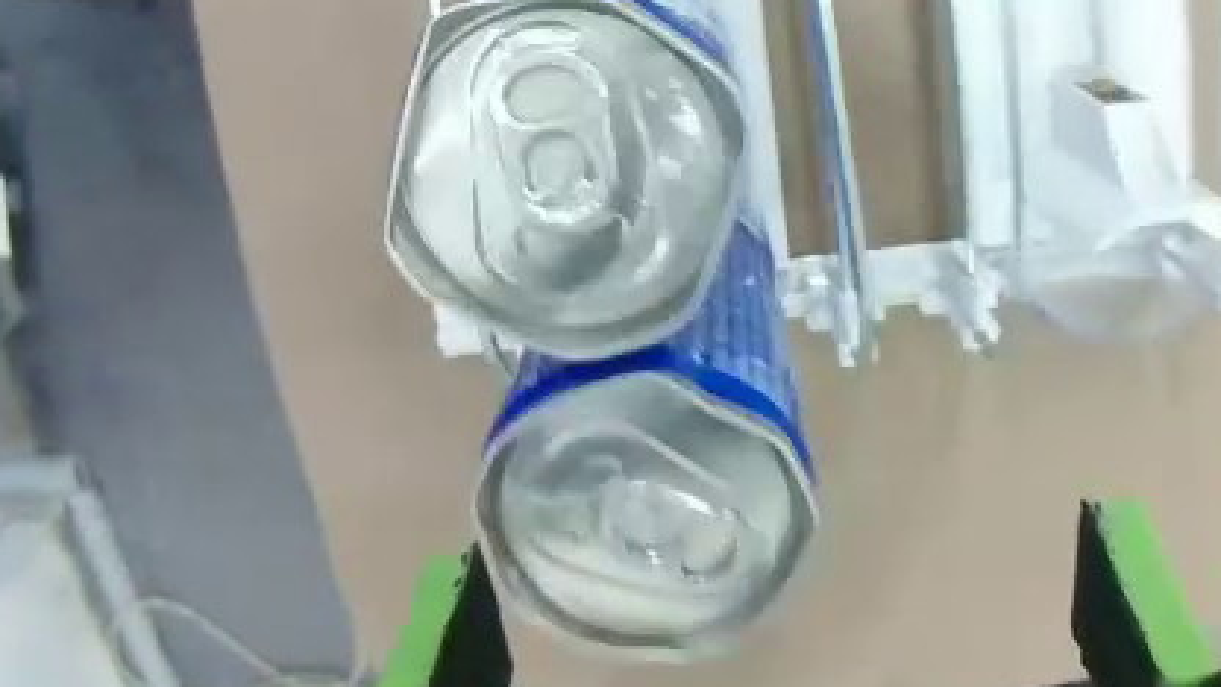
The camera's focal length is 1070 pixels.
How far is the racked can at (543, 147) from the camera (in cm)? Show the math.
Physical size ~ 4.7 cm
Edge pixels: (404, 124), (739, 180)
Size in pixels = sqrt((739 - 404)**2 + (180 - 124)**2) = 340 px
Distance = focal length * physical size / size in pixels = 1070 * 4.7 / 340 = 14.8 cm
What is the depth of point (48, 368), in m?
1.28
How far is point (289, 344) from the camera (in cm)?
29.9
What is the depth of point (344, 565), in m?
0.32
